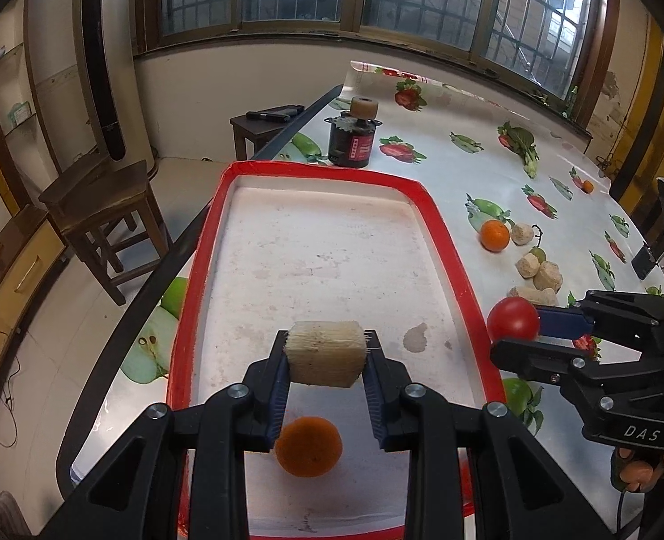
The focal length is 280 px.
please estimate depth for the point at x=165, y=380
No need to be exact.
=> 15 centimetres
Depth reading at the tablecloth at x=474, y=172? No need to be exact.
=> 39 centimetres
Tell me which of the red tomato at x=514, y=319 and the wooden stool at x=103, y=207 sits nearer to the lens.
=> the red tomato
